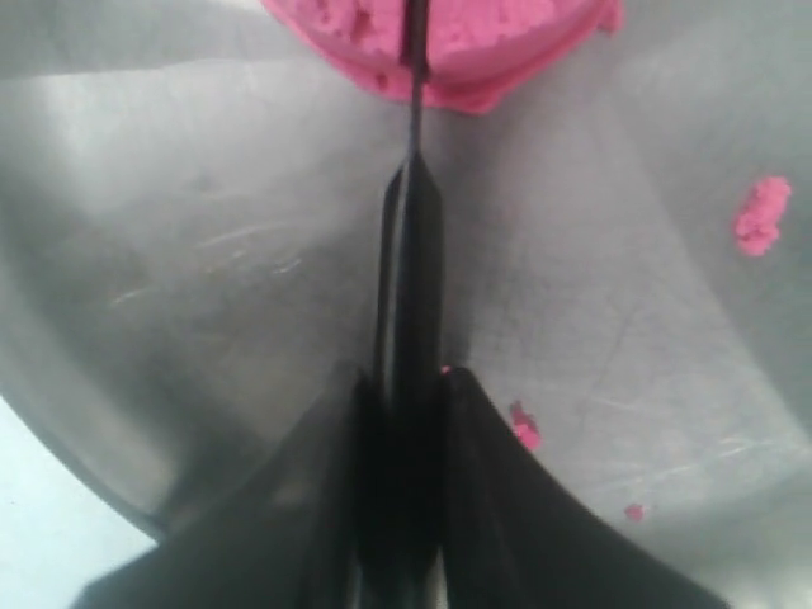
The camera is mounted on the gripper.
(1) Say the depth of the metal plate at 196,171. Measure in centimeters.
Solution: The depth is 12.3cm.
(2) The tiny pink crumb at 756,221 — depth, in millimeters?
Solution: Approximately 120mm.
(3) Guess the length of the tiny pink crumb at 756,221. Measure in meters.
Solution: It's 0.015m long.
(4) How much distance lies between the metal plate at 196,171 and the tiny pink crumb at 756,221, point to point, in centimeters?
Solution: Just about 10.8cm.
